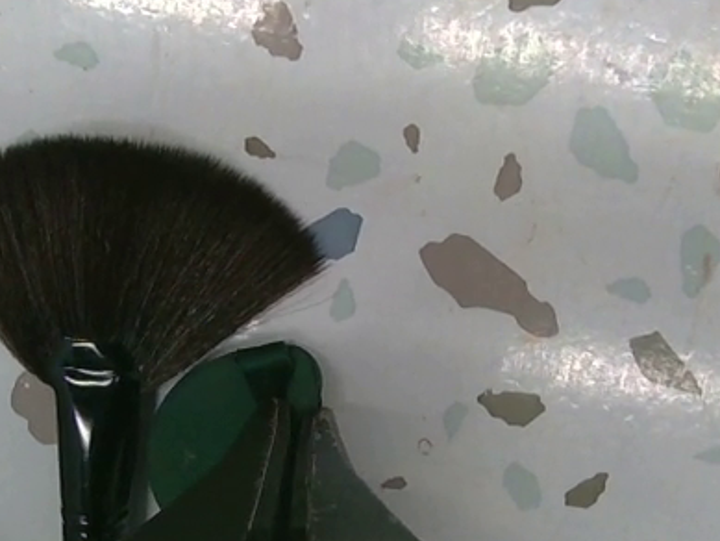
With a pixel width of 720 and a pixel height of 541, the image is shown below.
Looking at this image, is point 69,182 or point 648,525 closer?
point 69,182

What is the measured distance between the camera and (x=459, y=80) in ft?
0.450

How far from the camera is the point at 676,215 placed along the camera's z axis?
14.0 centimetres

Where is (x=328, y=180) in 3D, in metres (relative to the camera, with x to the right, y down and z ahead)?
(-0.006, -0.017, 0.141)

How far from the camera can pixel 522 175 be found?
0.459 feet

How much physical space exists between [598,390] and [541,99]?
5.9 cm

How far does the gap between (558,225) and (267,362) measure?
0.063 m

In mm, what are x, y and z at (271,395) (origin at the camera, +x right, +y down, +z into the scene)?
(-18, 25, 145)

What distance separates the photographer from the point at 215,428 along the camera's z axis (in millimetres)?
147

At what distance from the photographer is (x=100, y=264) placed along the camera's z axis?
13.4cm

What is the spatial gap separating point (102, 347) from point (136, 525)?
43 mm

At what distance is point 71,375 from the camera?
13.9cm

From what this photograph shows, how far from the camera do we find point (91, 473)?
0.143 m

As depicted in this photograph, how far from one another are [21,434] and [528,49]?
0.131 metres

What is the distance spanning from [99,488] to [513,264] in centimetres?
9.5

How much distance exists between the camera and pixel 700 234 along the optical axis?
0.141 meters

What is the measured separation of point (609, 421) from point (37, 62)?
0.135 metres

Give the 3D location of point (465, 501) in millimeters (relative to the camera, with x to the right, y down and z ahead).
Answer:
(23, 49, 153)

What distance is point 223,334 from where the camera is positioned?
0.142m
